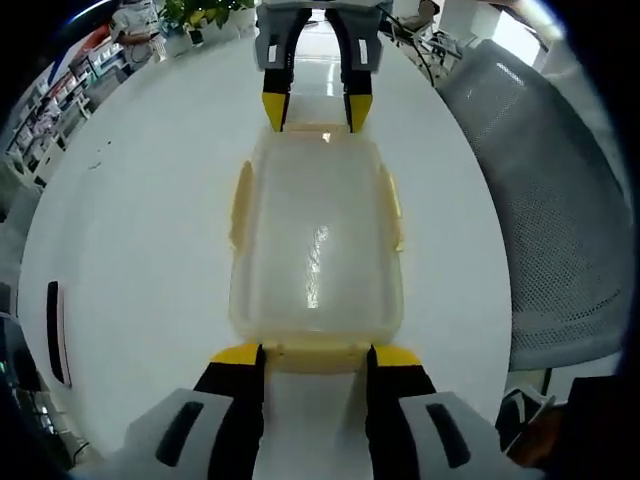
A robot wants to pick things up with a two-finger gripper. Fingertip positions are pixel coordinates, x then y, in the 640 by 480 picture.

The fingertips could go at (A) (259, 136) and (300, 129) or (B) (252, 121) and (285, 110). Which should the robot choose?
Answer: A

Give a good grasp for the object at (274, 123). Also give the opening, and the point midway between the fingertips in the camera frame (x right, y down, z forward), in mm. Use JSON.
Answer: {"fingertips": [[260, 150], [304, 117]], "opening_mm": 61, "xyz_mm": [-31, -106, 175]}

